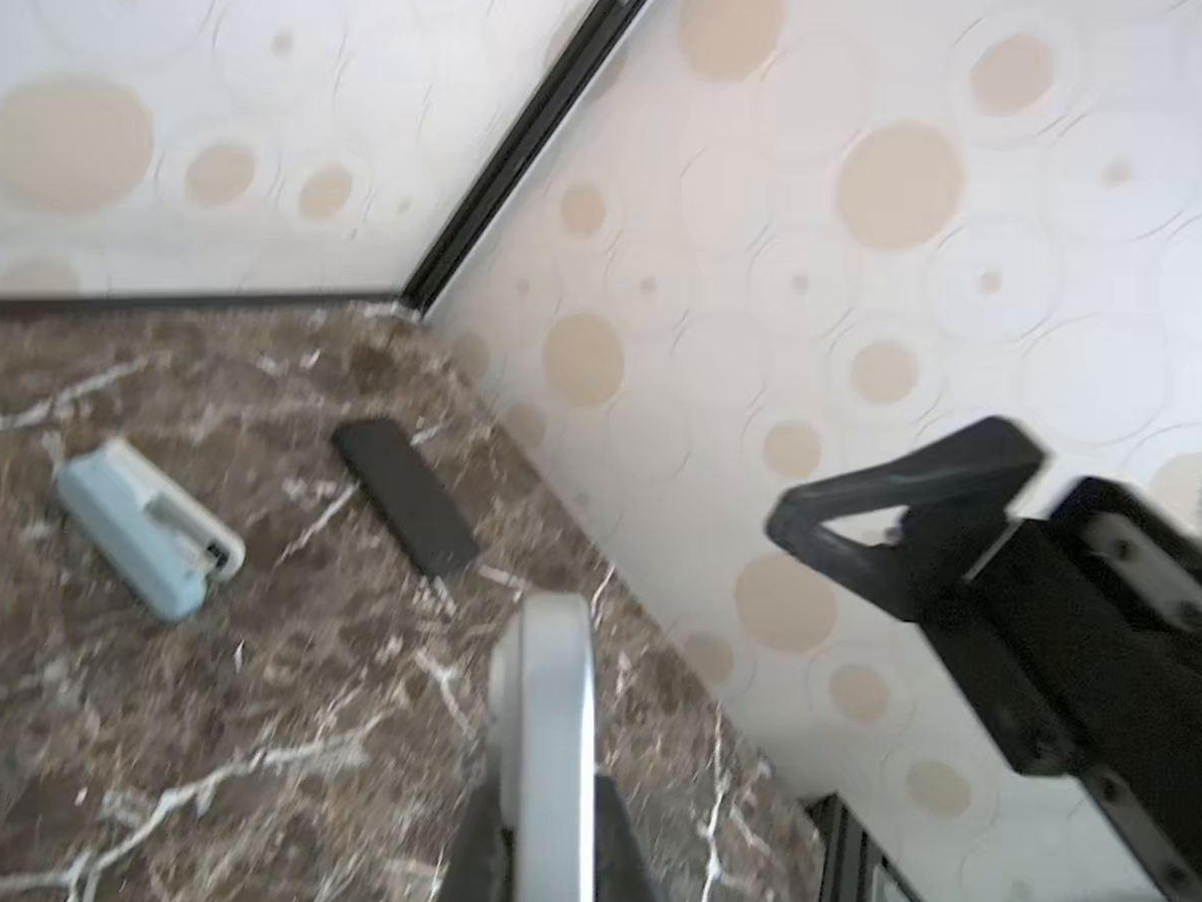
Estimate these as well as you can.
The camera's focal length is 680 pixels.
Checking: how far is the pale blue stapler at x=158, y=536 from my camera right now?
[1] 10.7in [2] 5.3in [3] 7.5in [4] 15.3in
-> [4]
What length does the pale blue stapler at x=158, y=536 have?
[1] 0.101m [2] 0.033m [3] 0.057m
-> [1]
